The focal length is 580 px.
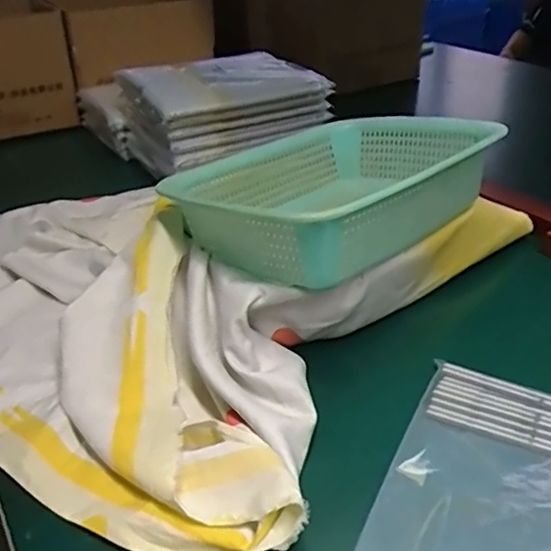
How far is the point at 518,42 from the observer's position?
69.60 inches

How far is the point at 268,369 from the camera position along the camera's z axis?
0.459m

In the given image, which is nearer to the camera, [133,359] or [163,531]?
[163,531]

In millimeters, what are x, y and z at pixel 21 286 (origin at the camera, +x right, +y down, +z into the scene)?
(-266, 12, 602)

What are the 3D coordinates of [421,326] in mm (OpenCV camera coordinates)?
(140, 49, 553)

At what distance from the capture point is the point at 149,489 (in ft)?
1.204

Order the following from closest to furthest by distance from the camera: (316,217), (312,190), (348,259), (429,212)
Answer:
(316,217), (348,259), (429,212), (312,190)

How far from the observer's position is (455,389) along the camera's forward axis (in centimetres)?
44.9

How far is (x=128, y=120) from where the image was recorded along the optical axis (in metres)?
0.834

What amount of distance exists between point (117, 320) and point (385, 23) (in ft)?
2.763

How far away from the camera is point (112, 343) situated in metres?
0.459

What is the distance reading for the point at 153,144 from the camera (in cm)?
85.3

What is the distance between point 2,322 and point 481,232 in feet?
1.567

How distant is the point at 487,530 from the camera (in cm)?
34.7

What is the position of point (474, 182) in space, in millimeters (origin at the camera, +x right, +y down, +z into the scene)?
(181, -85, 524)

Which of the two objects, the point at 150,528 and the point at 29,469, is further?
the point at 29,469

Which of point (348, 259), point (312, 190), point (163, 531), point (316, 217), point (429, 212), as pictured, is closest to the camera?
point (163, 531)

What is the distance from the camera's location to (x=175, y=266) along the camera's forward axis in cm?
50.3

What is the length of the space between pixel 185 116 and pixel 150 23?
368 mm

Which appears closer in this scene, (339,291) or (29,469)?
(29,469)

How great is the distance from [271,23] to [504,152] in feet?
3.677

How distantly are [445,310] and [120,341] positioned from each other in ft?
1.034

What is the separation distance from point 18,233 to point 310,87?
413 millimetres
